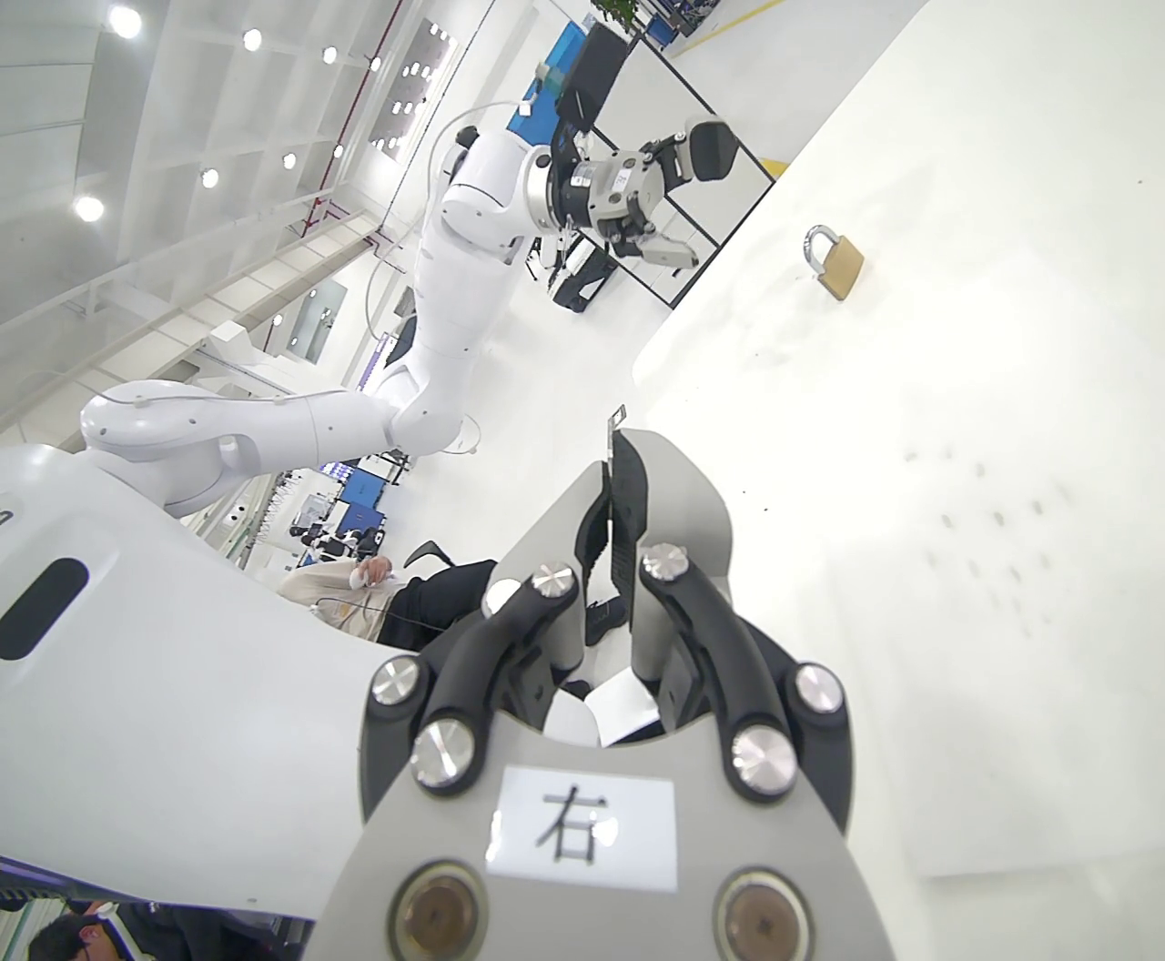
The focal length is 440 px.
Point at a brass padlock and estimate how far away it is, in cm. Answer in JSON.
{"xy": [839, 271], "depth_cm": 37.6}
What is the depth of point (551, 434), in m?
3.139
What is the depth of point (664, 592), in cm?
8.3
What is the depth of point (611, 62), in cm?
30.3
